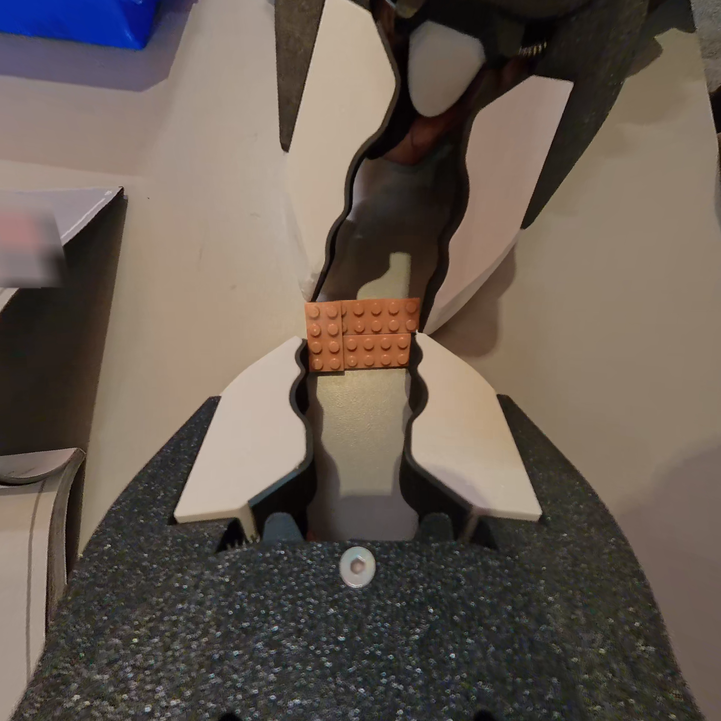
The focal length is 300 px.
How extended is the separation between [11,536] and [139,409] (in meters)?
0.060

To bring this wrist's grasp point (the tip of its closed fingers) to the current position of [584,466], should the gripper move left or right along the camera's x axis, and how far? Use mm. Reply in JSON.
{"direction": "right", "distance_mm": 105}

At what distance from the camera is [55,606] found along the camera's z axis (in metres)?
0.117

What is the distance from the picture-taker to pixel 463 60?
0.339ft

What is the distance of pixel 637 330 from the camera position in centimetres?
15.6

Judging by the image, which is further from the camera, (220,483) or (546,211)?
(546,211)

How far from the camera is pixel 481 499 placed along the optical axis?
6.4cm

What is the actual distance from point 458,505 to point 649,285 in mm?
181

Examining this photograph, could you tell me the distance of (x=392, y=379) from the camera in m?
0.147

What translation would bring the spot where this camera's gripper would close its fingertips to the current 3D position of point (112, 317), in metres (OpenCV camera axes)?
(-0.124, -0.012, 0.007)

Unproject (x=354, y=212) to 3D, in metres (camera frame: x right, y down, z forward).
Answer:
(-0.003, -0.082, 0.168)

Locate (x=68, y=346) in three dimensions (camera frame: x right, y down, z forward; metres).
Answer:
(-0.142, -0.007, 0.147)

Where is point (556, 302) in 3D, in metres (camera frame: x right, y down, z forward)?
(0.103, -0.031, 0.159)

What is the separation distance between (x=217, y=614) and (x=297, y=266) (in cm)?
11.7

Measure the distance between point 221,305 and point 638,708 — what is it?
0.172 meters

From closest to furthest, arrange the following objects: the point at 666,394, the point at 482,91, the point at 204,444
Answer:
the point at 204,444
the point at 482,91
the point at 666,394

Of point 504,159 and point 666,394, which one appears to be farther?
point 666,394

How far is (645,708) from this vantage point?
0.037m

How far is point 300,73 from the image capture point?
0.302 ft

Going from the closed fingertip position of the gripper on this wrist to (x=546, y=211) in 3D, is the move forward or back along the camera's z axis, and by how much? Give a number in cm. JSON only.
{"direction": "forward", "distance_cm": 2.7}

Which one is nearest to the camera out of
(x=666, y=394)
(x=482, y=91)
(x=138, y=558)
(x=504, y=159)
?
(x=138, y=558)

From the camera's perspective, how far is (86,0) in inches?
6.53

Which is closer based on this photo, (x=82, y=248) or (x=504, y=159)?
(x=504, y=159)

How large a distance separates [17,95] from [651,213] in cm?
37.6

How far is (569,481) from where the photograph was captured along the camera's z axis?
0.221 feet

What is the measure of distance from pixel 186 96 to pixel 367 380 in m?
0.205

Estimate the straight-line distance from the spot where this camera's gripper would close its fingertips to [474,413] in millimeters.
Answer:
71
